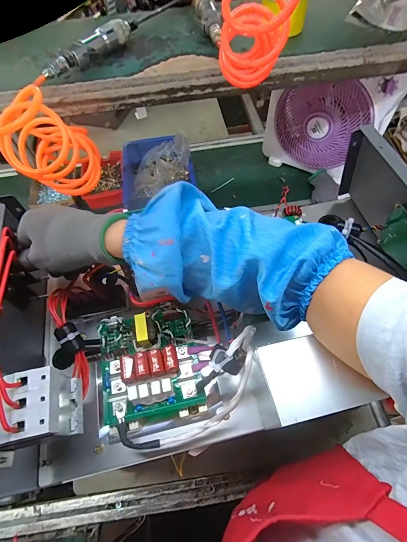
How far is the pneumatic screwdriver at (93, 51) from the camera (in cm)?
57.3
